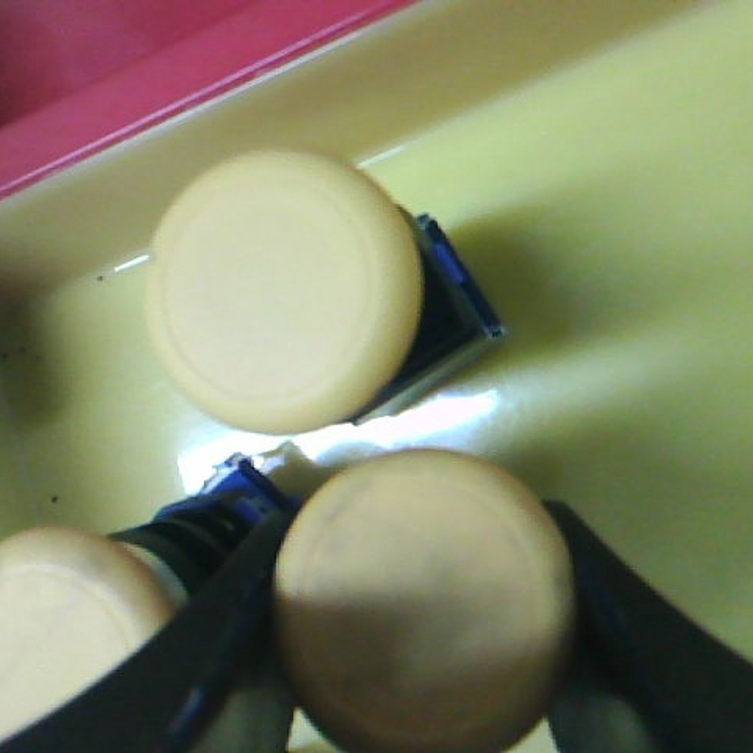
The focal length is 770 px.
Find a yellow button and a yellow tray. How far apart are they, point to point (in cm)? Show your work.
Yellow button: at (284, 283), depth ≈ 10.0 cm
Yellow tray: at (672, 184), depth ≈ 16.4 cm
Difference in the image plane ≈ 7.7 cm
Depth difference = 16.4 − 10.0 = 6.4 cm
Straight-line distance = √(difference in the image plane² + depth difference²) = √(7.7² + 6.4²) = 10.0 cm
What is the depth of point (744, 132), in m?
0.16
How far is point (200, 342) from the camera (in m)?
0.10
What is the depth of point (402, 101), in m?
0.17
